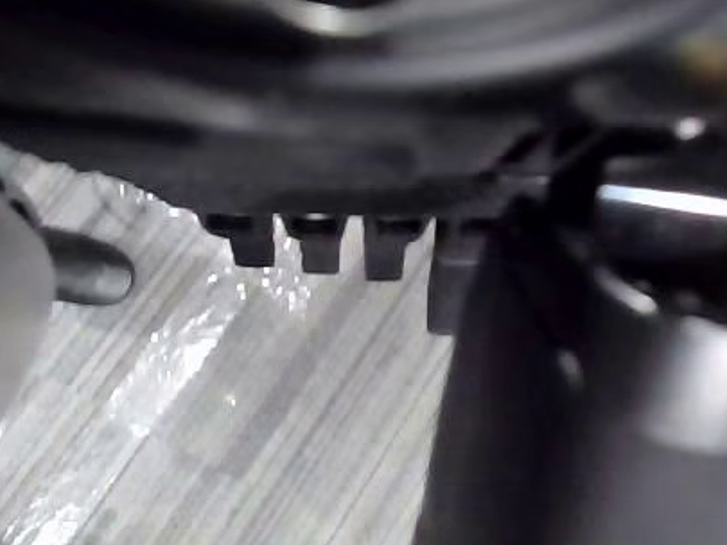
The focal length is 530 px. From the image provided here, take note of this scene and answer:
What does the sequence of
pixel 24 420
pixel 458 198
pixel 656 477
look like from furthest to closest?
pixel 24 420 > pixel 458 198 > pixel 656 477

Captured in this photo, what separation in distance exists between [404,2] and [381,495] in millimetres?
728

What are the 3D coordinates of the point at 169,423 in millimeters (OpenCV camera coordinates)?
(-219, 172, 593)

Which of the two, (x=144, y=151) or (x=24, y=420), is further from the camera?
(x=24, y=420)

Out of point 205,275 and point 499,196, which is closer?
point 499,196

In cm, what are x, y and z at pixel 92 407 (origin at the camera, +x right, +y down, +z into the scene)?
(-29.0, 14.6, 56.4)

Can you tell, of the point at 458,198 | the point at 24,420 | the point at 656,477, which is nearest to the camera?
the point at 656,477

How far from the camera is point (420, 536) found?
0.081m

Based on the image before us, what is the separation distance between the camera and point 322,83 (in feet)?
0.151

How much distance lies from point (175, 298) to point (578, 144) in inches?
23.01

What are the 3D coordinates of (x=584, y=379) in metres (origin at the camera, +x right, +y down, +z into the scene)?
(0.019, 0.009, 0.047)

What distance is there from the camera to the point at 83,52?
45 millimetres

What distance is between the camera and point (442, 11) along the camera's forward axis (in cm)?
4.2

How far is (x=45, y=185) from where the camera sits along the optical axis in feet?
1.797

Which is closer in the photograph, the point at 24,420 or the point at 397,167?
the point at 397,167

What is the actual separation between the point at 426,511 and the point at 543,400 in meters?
0.039

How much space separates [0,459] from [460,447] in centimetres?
63.4

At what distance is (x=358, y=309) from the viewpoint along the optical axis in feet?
2.182

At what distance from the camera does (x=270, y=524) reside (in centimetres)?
64.4

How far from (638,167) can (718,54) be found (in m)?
0.010

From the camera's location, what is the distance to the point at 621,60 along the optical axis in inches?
1.73

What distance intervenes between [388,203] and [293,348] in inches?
22.88

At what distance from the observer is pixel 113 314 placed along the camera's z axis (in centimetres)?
56.8
